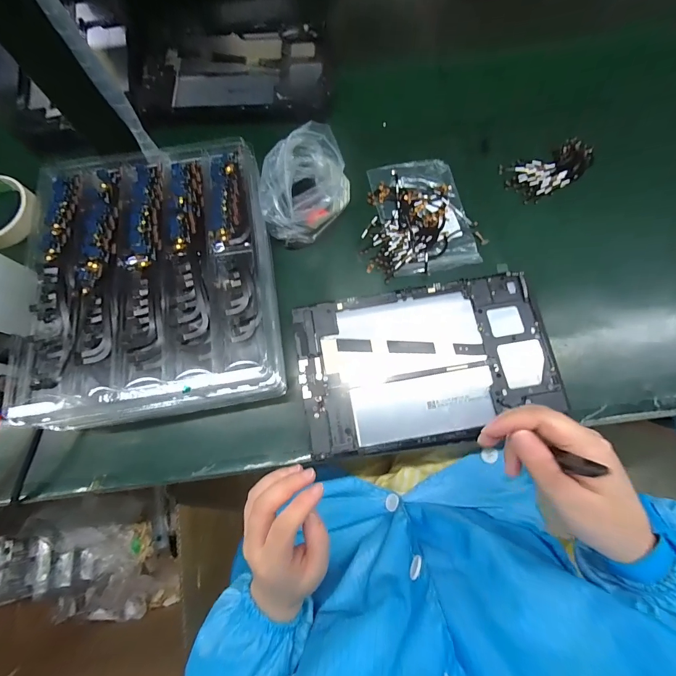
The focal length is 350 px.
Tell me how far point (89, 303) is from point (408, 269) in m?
0.32

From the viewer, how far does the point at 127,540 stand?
2.191 feet

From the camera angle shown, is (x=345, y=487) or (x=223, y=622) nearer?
(x=223, y=622)

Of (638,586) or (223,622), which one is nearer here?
(638,586)

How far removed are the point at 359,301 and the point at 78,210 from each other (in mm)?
304

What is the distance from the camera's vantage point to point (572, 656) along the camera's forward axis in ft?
0.69

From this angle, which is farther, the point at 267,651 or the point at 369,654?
the point at 267,651

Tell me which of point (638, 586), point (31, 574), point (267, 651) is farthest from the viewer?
point (31, 574)

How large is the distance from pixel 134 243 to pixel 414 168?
1.060 ft

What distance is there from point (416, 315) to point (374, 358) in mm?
62

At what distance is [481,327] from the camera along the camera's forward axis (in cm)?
34.5

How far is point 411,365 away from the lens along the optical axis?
1.113 ft

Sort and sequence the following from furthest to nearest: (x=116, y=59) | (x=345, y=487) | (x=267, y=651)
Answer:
(x=116, y=59), (x=345, y=487), (x=267, y=651)

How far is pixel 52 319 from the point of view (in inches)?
12.64

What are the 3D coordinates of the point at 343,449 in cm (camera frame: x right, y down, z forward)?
(0.5, 10.2, 31.6)

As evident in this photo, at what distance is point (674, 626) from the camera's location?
0.705 feet

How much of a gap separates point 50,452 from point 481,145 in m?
0.82

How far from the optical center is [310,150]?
1.298 feet

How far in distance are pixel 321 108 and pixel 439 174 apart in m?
0.17

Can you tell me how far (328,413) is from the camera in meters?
0.32

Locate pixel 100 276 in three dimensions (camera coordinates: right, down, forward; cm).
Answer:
(-22.3, -5.7, 32.5)

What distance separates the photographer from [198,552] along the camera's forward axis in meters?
0.53

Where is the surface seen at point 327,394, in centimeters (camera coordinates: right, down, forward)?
(-1.0, 5.4, 33.0)
